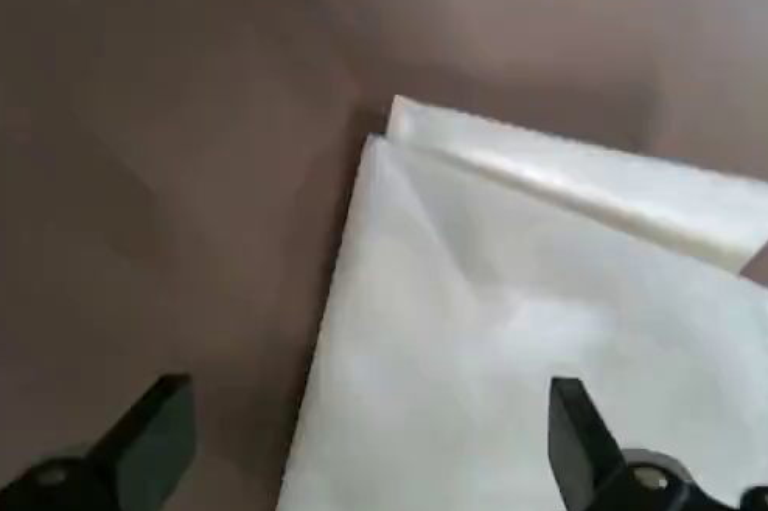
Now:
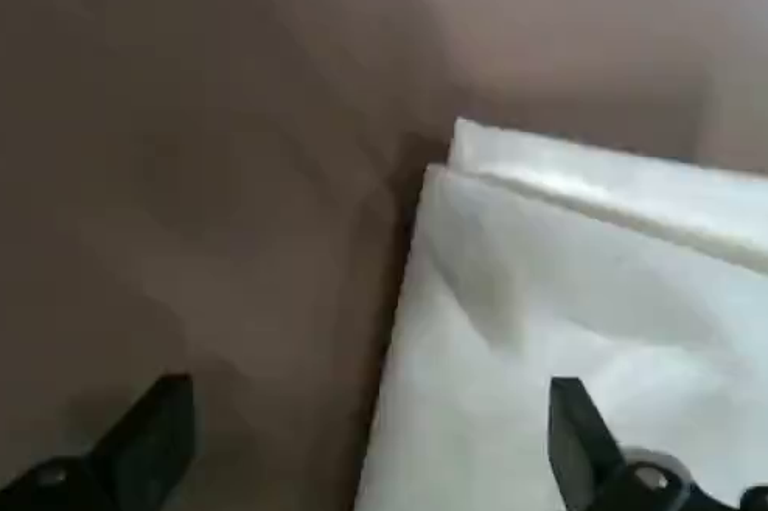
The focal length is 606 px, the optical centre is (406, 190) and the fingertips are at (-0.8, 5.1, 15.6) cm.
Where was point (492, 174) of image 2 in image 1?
[427, 148]
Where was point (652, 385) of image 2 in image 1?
[552, 337]
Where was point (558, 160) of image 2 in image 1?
[490, 138]
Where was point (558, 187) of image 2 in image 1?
[488, 162]
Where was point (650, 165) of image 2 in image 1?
[574, 147]
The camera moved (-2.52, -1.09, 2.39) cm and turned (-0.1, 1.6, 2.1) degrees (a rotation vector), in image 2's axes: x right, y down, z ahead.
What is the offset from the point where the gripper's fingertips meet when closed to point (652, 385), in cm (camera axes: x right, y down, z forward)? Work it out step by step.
Match in image 1: (552, 337)
Lens distortion: small
Without the rotation = (552, 337) rotated by (0.1, -1.6, -2.1) degrees = (539, 330)
Shift in x = 539 - 652 = -113 px
Pixels from centre = 539 - 406 = 133 px
Depth = (focal length · move right - pixels from centre · move ahead) / shift = (606 · (-2.52) - 133 · 2.39) / (-113) = (-1527.12 - 317.87) / (-113) = -1844.99 / (-113) = 16.3 cm
Right of the camera = (x - centre x) · depth / focal length = (652 - 406) · 16.3 / 606 = 6.6 cm
Down from the camera = (y - centre y) · depth / focal length = (385 - 190) · 16.3 / 606 = 5.2 cm
From the fingertips = (right, down, depth) - fingertips = (6.6, 5.2, 16.3) - (-0.8, 5.1, 15.6) = (7.4, 0.1, 0.7) cm
Between the fingers? no
